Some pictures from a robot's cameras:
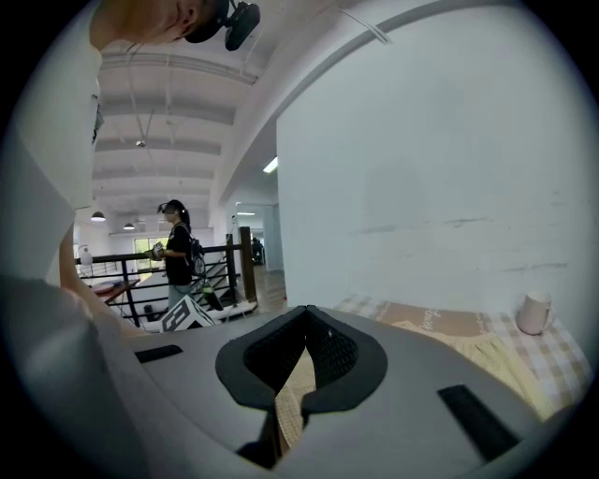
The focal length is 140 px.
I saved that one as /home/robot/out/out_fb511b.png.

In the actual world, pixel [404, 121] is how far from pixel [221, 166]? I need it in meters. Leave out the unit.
4.02
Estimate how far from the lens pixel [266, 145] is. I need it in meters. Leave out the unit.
1.46
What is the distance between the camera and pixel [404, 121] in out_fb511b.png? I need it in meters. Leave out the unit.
0.37
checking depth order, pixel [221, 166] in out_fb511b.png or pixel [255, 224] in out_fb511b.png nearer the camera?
pixel [221, 166] in out_fb511b.png
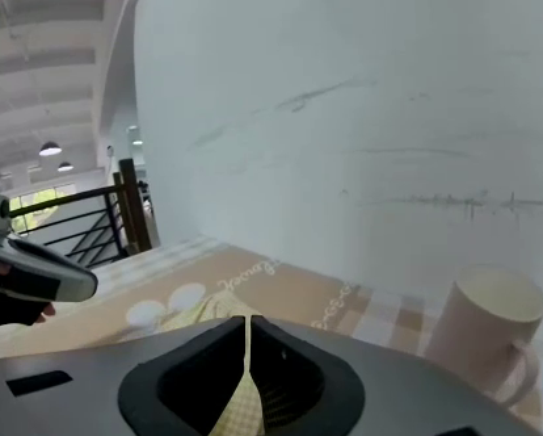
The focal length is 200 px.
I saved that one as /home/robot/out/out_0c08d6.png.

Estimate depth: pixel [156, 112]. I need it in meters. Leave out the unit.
0.68
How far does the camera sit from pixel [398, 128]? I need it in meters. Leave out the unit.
0.21
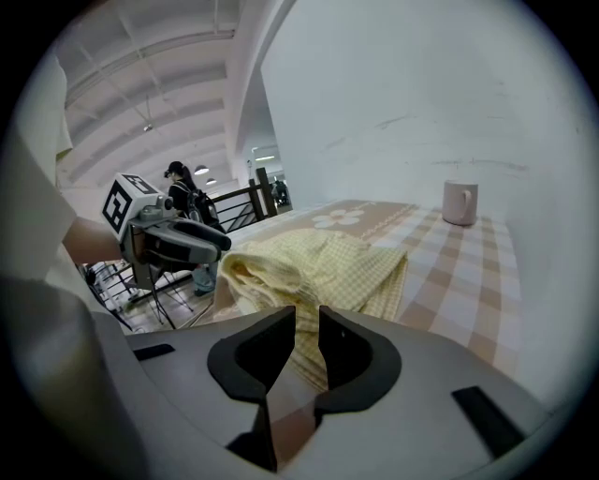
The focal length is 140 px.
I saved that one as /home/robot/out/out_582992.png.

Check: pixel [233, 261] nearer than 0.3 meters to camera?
yes
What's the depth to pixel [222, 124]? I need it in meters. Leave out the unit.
3.66
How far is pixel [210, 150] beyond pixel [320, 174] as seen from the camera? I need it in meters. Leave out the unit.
3.87
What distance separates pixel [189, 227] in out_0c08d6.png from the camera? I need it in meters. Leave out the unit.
0.68
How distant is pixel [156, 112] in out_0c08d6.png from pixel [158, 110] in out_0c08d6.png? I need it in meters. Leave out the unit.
0.02
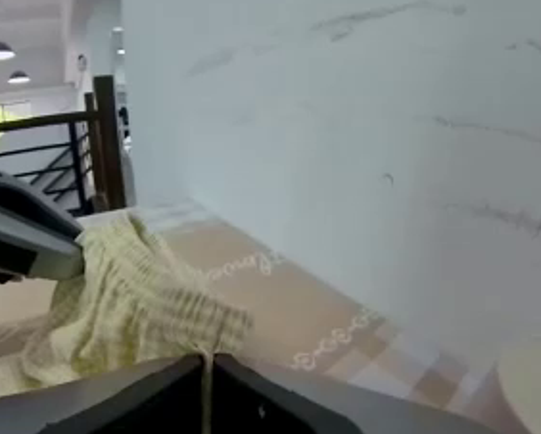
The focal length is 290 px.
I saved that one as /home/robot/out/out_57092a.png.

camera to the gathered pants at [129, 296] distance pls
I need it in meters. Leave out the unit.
0.14
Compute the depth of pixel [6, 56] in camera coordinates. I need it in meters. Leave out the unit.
3.72
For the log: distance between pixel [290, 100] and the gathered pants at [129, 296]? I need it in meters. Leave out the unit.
0.29
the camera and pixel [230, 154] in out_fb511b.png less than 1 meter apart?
no
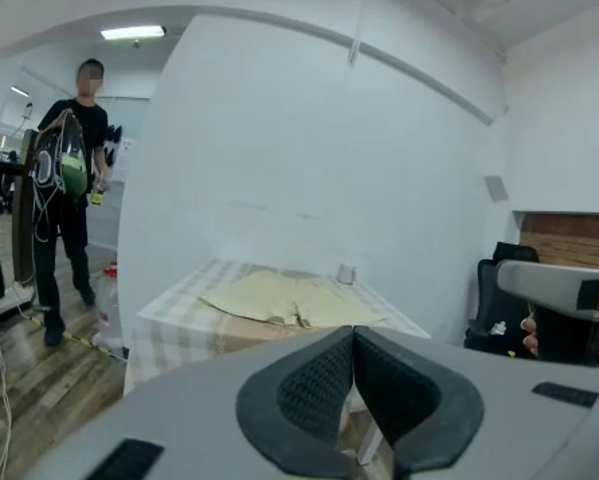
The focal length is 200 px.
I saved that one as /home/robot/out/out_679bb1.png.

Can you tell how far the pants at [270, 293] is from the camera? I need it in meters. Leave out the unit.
0.72
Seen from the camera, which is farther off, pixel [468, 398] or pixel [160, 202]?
pixel [160, 202]
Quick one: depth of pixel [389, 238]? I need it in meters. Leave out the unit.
1.07
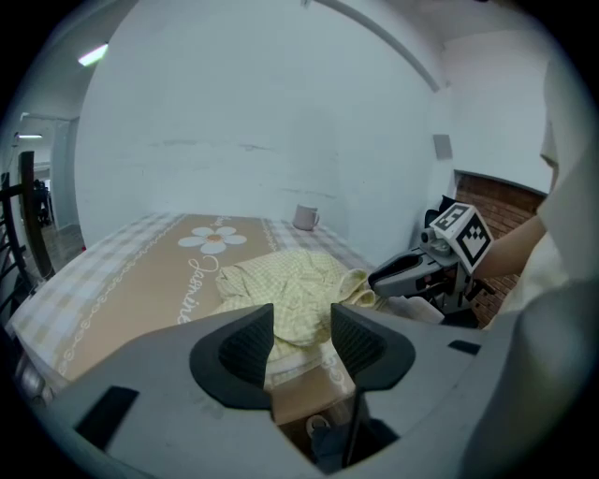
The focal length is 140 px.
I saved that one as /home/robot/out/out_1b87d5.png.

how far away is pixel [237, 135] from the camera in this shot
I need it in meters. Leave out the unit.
0.44
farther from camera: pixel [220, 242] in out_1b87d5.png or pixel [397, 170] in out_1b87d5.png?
pixel [397, 170] in out_1b87d5.png
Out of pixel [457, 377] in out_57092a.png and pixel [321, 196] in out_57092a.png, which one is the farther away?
pixel [321, 196] in out_57092a.png
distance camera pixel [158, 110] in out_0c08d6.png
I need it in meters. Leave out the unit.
0.66
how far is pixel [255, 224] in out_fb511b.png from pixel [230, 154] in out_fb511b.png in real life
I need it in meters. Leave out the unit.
2.77
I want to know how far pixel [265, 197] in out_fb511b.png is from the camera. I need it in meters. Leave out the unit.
4.47
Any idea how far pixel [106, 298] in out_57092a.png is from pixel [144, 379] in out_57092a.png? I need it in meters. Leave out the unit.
0.08
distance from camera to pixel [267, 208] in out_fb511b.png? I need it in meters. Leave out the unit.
4.66
